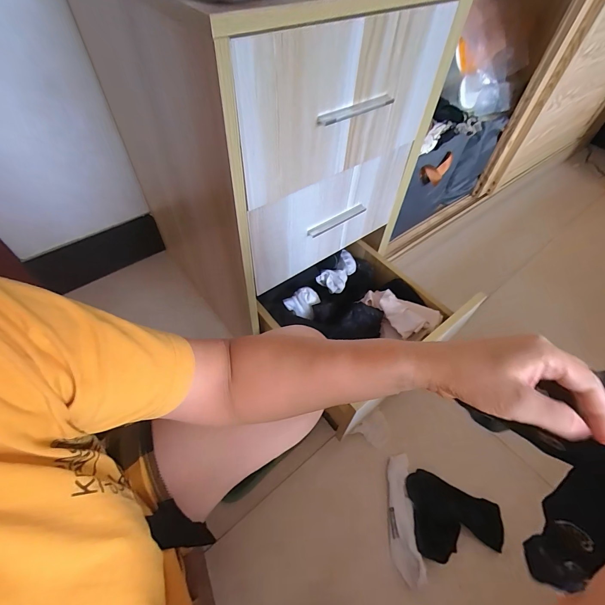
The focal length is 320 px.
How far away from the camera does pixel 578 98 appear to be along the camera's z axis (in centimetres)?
110.4

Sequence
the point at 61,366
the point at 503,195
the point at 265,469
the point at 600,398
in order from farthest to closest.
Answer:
the point at 503,195 → the point at 265,469 → the point at 600,398 → the point at 61,366

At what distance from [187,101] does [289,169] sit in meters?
0.249

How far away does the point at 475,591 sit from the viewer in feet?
1.961

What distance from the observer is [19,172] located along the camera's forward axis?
2.697 ft

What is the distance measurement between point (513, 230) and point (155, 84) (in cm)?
136.1

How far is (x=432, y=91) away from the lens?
0.543 meters

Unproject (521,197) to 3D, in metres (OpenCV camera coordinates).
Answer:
(0.940, -0.452, 1.368)

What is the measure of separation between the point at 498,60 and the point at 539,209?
71.4 centimetres

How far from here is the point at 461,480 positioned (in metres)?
0.677

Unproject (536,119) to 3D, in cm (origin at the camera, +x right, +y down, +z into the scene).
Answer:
(72.3, -56.6, 98.9)

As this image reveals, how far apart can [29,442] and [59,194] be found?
916 mm

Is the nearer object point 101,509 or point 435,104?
point 101,509

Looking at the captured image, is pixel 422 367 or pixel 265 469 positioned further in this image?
pixel 265 469

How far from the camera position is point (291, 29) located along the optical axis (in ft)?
1.062

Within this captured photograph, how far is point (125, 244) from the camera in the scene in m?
1.016

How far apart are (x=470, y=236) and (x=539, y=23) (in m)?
0.679

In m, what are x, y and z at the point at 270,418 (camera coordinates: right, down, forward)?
(-0.033, 0.120, 0.330)

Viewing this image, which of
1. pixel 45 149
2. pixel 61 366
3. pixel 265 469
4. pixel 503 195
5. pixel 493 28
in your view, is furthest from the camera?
pixel 503 195

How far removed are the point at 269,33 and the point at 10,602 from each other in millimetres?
472

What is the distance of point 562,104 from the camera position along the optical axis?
105.2 centimetres

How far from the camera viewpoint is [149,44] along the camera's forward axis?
0.462 metres

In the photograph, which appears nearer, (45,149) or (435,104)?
(435,104)
